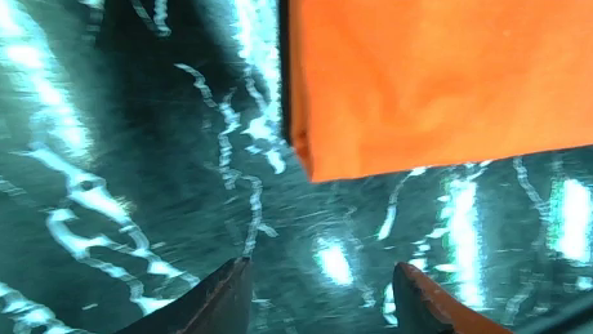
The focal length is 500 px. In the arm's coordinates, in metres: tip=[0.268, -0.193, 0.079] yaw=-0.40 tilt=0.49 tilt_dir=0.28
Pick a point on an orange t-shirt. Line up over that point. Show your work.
Orange t-shirt: at (469, 27)
Going straight down, the gripper lands at: (258, 170)
Offset right in the image ≈ 0.074 m
Offset up in the image ≈ 0.055 m
Image right, in the arm's axes = (cos(yaw), sin(yaw)) = (cos(-0.40), sin(-0.40)) = (0.921, -0.389)
Image up, in the arm's axes = (-sin(yaw), cos(yaw)) = (0.389, 0.921)
Move = offset right × image right + offset up × image up = 0.074 × (0.921, -0.389) + 0.055 × (0.389, 0.921) = (0.090, 0.022) m
Goal = tip + move = (0.268, -0.193) + (0.090, 0.022) = (0.358, -0.171) m
Length of the move = √(0.090² + 0.022²) = 0.093 m
Already lined up (within 0.02 m)? 0.093 ≥ 0.02, so no
